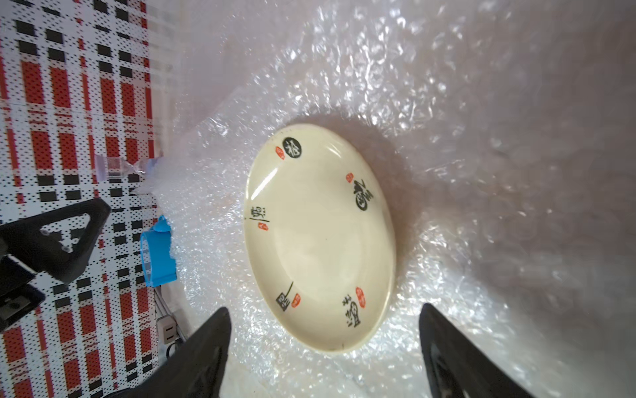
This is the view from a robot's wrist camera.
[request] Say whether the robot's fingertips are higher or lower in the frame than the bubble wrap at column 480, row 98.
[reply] lower
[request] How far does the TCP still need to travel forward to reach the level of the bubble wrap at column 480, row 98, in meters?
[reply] 0.045 m
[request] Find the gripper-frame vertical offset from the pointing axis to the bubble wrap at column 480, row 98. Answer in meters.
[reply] up 0.080 m
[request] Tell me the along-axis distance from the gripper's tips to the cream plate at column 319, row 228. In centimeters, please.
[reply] 7.9 cm
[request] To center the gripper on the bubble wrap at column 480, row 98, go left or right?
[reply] right
